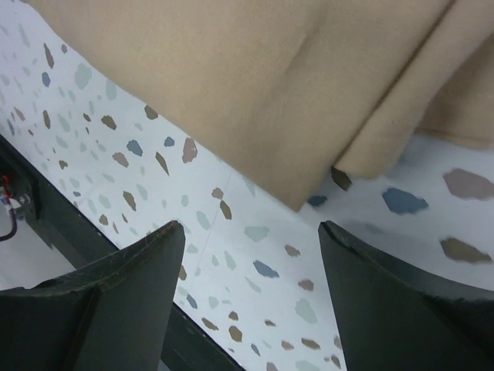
Input: Is the tan cloth at column 294, row 89 further left than the gripper is? Answer yes or no.
Output: no
Input: Still short of the tan cloth at column 294, row 89 after the jaws advance 3 centimeters straight ahead? Answer yes or no.
Output: no
